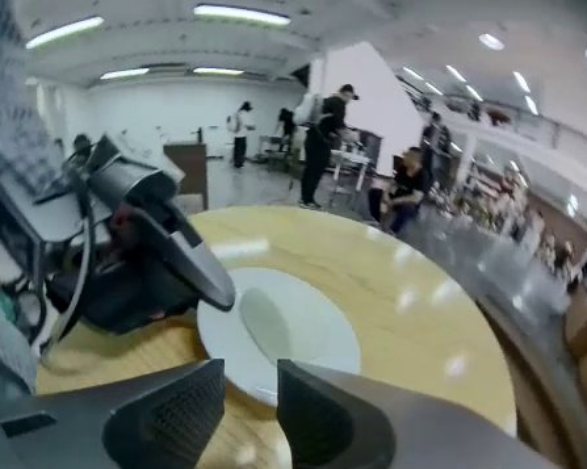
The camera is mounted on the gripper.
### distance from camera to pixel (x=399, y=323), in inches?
8.5 inches

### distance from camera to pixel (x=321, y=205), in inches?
113.4 inches

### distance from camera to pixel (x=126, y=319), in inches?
3.9 inches

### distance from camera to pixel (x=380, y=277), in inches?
11.4 inches

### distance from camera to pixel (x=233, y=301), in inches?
5.8 inches

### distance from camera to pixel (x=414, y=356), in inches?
7.0 inches

